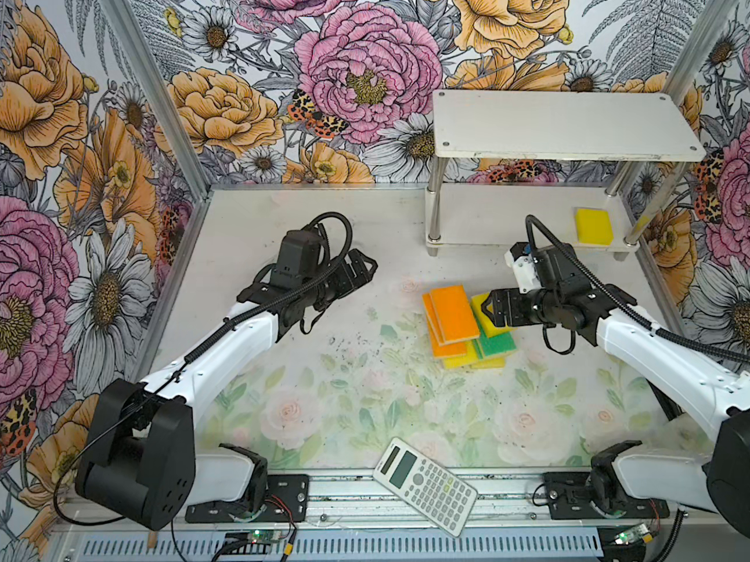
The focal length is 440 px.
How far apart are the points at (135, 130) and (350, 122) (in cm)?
48.8
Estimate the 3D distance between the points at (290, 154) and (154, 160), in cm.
33.0
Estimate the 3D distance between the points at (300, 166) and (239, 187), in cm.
21.0
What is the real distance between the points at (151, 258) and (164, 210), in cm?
13.1
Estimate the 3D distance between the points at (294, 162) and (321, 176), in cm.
8.7
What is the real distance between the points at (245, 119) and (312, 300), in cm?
61.6
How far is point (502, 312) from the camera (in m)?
0.776
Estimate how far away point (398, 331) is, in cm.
96.2
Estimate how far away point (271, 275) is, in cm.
67.4
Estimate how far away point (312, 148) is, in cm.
119.7
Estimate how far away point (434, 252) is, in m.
1.091
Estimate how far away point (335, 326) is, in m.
0.972
